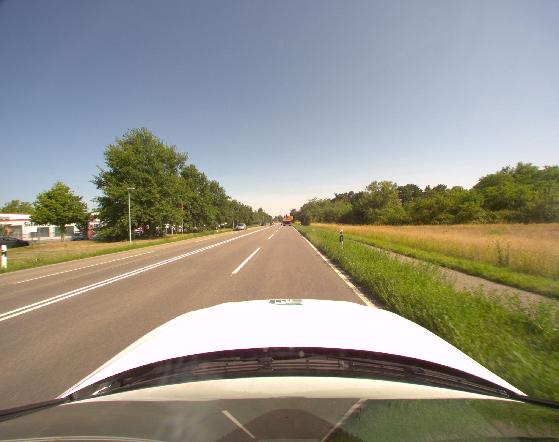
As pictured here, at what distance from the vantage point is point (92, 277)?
6.18 meters

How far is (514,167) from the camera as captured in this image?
41.1 meters

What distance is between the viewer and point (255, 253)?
10.0 m

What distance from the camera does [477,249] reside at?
7.16 m

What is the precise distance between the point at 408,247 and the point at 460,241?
8.14 feet

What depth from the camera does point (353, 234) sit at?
2003 cm

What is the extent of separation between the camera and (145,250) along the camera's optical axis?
47.2 ft

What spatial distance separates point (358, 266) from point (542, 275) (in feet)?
14.1

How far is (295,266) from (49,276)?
8204mm

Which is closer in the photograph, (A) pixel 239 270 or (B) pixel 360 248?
(A) pixel 239 270

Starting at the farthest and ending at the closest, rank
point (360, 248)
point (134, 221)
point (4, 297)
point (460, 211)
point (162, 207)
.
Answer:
point (460, 211) → point (162, 207) → point (134, 221) → point (360, 248) → point (4, 297)

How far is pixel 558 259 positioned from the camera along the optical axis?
5.19m

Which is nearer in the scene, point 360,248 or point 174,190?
point 360,248

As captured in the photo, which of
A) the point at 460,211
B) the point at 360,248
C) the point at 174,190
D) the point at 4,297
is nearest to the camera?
the point at 4,297

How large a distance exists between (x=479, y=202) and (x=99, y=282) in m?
43.5

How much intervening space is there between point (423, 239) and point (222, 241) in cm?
1387

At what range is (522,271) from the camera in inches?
216

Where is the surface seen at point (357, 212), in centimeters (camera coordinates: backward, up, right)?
(-4965, 172, 1753)

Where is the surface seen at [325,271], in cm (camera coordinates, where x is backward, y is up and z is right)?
(-629, -152, 125)

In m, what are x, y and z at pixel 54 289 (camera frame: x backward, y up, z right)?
(-5.18, -1.69, -5.66)

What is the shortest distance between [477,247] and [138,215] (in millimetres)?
31776

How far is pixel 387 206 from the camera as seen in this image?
153ft

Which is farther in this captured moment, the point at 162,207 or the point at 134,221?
the point at 162,207
